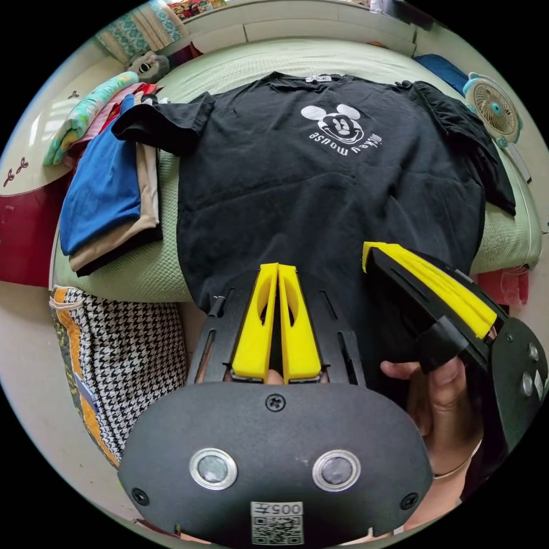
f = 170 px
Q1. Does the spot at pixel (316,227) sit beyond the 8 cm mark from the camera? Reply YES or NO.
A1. YES.

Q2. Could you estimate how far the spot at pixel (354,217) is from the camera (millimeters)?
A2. 165 mm.

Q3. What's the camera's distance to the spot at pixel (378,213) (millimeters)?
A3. 160 mm.

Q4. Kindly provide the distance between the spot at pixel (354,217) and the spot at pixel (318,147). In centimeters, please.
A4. 11.4 cm.

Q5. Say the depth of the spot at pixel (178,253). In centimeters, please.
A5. 20.9 cm.

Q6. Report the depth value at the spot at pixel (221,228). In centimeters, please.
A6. 19.7 cm.

